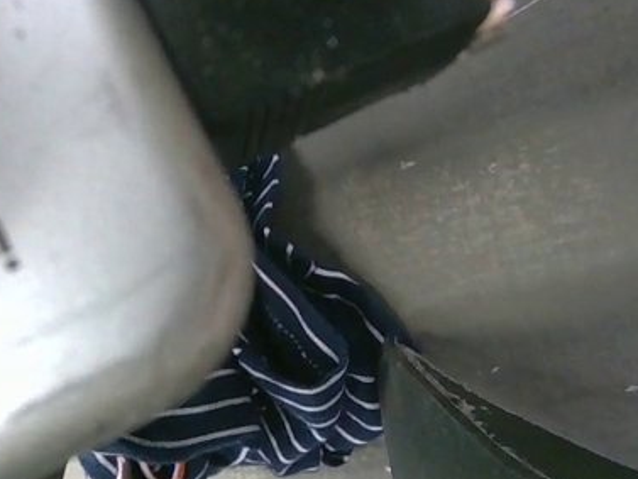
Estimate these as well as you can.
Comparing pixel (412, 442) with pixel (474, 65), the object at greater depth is pixel (474, 65).
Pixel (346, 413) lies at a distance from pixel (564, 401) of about 0.046 metres.
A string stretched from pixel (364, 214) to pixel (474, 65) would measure 0.041 metres.
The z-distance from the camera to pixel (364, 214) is 0.160 metres.
